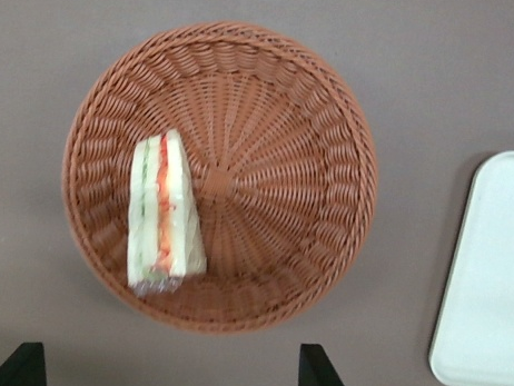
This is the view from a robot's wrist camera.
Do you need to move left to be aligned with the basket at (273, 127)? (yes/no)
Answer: no
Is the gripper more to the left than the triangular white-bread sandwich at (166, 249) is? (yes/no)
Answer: no
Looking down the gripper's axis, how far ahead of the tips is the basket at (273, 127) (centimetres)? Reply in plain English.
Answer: Moving straight along its axis, the tool tip reaches the level of the basket at (273, 127) after 27.7cm.
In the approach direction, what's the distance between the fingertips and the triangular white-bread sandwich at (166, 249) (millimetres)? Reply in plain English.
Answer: Along the gripper's pointing direction, the triangular white-bread sandwich at (166, 249) lies ahead of the fingertips by 187mm.
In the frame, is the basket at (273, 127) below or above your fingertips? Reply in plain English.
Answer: In the frame, the basket at (273, 127) is above the fingertips.
